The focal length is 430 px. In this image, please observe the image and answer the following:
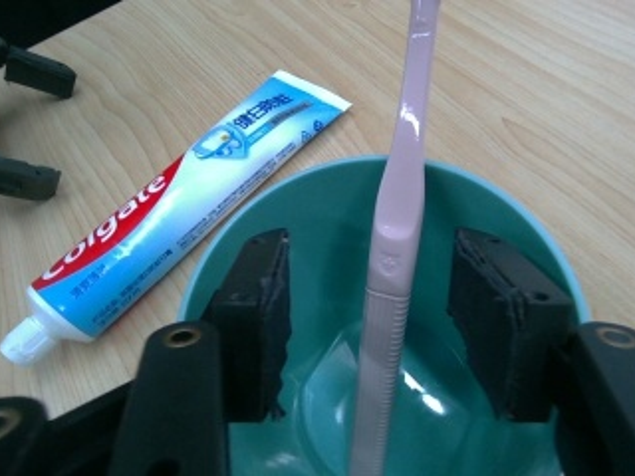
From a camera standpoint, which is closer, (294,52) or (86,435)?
(86,435)

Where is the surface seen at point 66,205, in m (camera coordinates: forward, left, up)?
(0.268, 0.153, 0.020)

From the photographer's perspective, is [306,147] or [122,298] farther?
[306,147]

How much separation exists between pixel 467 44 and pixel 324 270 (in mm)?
210

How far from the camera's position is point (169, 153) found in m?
0.274

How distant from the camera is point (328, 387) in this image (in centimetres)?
17.5

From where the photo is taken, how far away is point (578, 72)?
9.69 inches

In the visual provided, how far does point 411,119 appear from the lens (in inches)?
3.37

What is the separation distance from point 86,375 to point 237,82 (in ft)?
0.661

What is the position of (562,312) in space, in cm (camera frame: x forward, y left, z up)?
(6.9, -4.0, -1.2)

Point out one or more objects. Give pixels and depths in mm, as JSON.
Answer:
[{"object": "teal cup", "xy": [520, 233], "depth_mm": 88}, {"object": "pink toothbrush", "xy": [397, 246], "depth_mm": 109}]

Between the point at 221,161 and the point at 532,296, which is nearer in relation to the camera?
the point at 532,296

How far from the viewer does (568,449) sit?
0.067 meters

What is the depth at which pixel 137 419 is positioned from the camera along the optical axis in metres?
0.054

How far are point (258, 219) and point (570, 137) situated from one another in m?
0.201

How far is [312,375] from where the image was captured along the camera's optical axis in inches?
6.95

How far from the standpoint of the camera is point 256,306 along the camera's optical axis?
0.072 meters

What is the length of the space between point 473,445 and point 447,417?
14 mm
